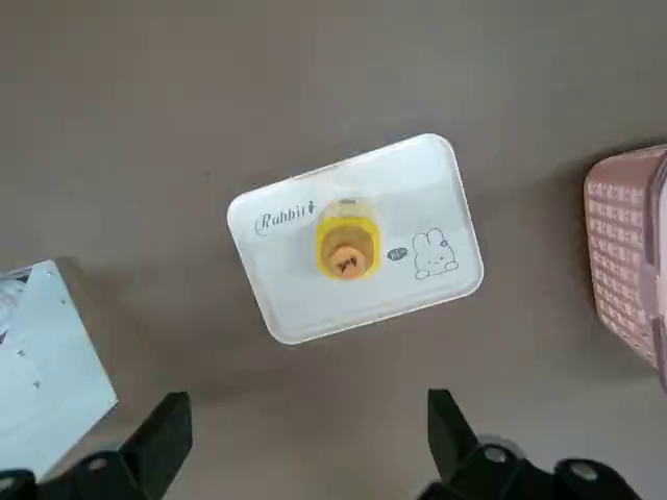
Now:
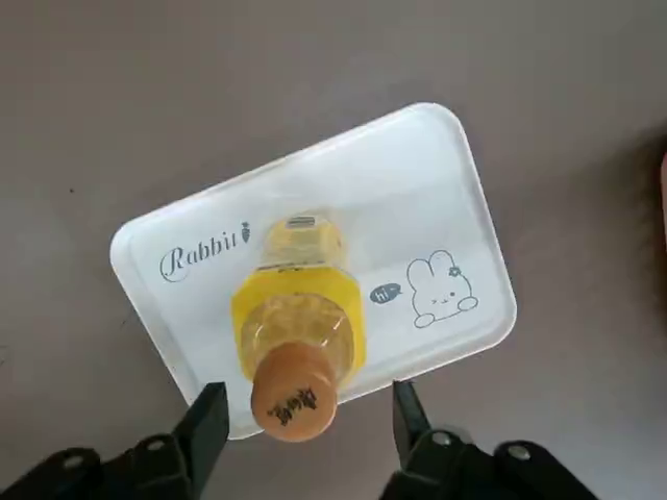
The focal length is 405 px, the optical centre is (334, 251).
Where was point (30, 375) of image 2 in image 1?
[167, 289]
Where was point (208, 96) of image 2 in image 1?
[297, 122]
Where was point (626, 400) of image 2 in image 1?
[560, 344]
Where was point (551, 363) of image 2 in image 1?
[507, 312]
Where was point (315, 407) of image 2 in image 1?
[356, 266]
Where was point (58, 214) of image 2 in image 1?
[198, 187]
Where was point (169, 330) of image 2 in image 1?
[256, 267]
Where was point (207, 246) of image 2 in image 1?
[286, 214]
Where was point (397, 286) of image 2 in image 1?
[405, 250]
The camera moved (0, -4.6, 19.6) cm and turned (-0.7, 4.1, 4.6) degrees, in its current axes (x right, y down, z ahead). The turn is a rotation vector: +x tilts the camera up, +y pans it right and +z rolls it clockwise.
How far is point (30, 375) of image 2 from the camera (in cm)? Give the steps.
In image 1: (167, 289)
Lens distortion: small
Without the rotation = (167, 289) rotated by (0.7, -4.1, -4.6) degrees = (136, 300)
Disparity in x = 136 − 30 = 106 px
Pixels from centre = 136 − 334 = -198 px
Depth = (focal length × move right − pixels from centre × move ahead) ÷ disparity = (405 × 0 − (-198) × 19.6) ÷ 106 = (0 − (-3880.8)) ÷ 106 = 3880.8 ÷ 106 = 36.6 cm
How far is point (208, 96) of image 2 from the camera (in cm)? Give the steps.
In image 1: (297, 122)
Lens distortion: small
Without the rotation = (297, 122) rotated by (0.7, -4.1, -4.6) degrees = (257, 120)
Disparity in x = 257 − 208 = 49 px
Pixels from centre = 257 − 334 = -77 px
Depth = (focal length × move right − pixels from centre × move ahead) ÷ disparity = (405 × 0 − (-77) × 19.6) ÷ 49 = (0 − (-1509.2)) ÷ 49 = 1509.2 ÷ 49 = 30.8 cm
